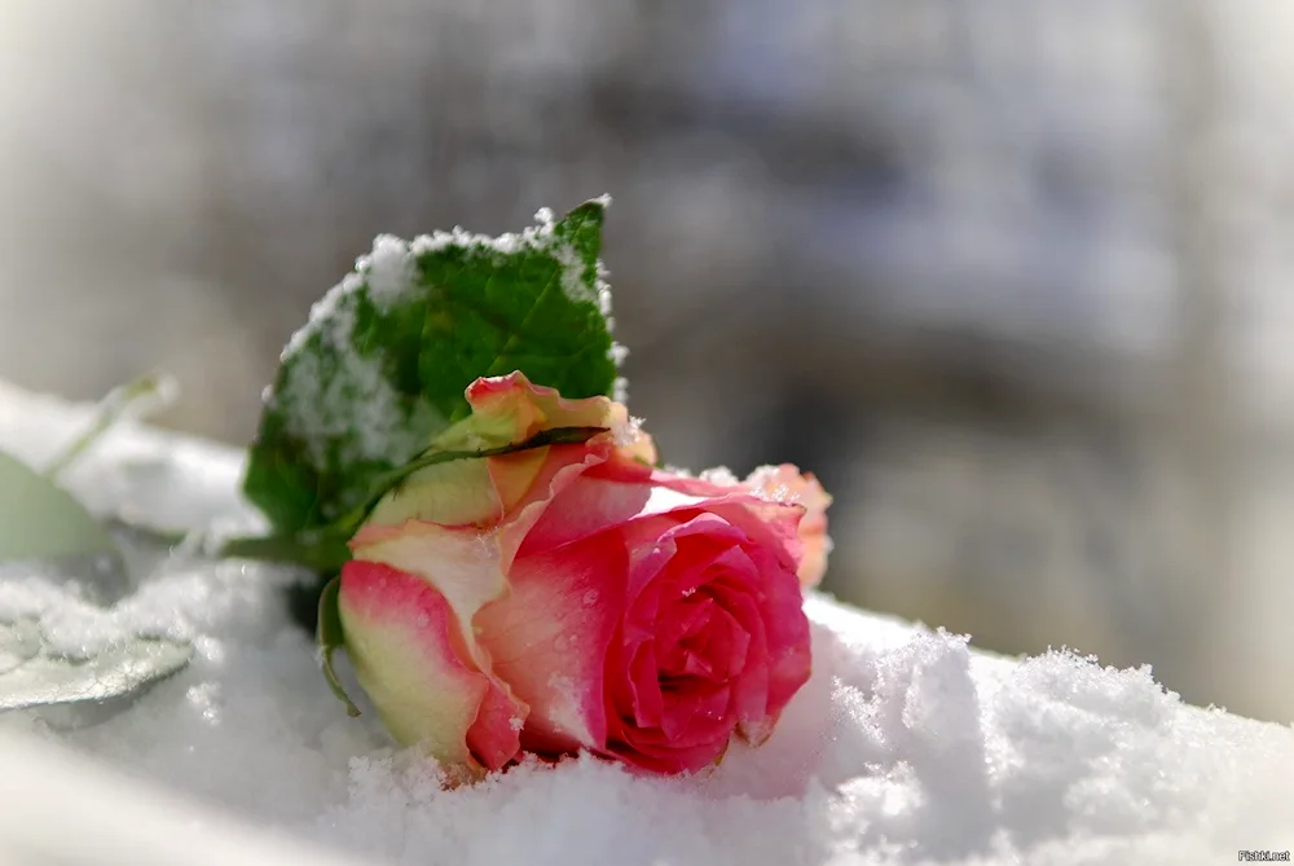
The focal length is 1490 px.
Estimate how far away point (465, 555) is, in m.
0.179
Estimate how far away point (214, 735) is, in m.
0.188
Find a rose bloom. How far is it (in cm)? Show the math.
Pixel: (579, 594)
Edges: (342, 590), (800, 598)
Span in pixels = sqrt((800 - 342)**2 + (598 - 590)**2) = 458 px
Real span ~ 5.5 cm
Depth = focal length * real span / span in pixels = 1490 * 5.5 / 458 = 17.9 cm
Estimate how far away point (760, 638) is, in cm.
18.1
